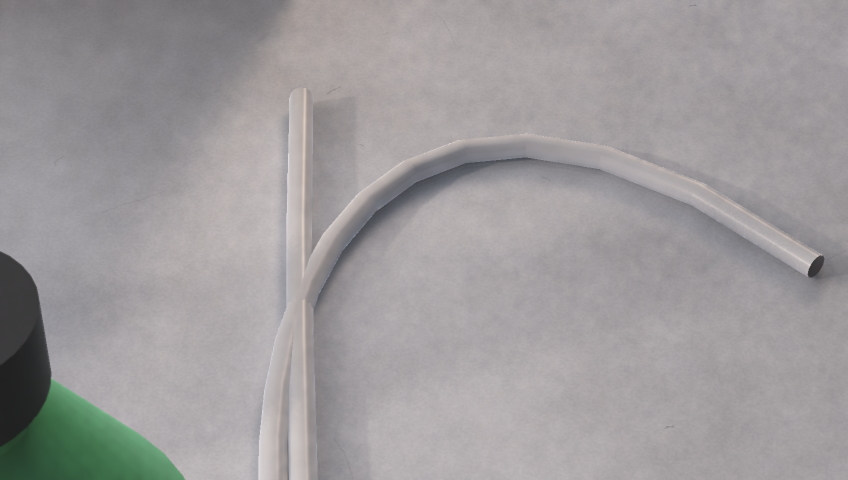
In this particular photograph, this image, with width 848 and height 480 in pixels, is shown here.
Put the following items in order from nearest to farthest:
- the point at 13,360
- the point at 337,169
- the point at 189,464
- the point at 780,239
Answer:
the point at 13,360 → the point at 189,464 → the point at 780,239 → the point at 337,169

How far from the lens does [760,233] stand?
0.502 meters

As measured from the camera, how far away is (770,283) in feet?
1.625

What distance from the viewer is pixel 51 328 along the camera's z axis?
0.482 metres

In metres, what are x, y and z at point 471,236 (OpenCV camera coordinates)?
(0.012, -0.001, 0.509)

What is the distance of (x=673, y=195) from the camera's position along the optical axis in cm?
51.8

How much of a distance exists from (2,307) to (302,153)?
0.276m

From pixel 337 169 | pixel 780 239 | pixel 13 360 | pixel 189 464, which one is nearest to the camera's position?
pixel 13 360

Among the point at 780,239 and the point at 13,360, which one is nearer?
the point at 13,360

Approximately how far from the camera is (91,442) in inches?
10.61

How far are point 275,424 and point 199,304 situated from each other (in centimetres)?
5.4

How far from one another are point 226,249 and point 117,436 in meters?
0.227

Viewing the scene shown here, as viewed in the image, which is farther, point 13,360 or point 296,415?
point 296,415

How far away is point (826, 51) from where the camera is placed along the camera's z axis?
0.574 meters

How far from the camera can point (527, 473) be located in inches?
17.51

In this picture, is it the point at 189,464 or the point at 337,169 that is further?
the point at 337,169

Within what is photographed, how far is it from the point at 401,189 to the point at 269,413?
3.62 inches

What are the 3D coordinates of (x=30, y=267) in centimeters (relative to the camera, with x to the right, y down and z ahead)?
(-10.1, 0.7, 49.9)

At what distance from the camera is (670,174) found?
519mm

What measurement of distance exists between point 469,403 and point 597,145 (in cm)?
9.9

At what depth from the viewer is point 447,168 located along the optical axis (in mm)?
527

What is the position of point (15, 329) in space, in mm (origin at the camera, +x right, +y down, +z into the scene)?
(-52, 11, 249)

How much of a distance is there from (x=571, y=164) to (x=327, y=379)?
0.341 feet
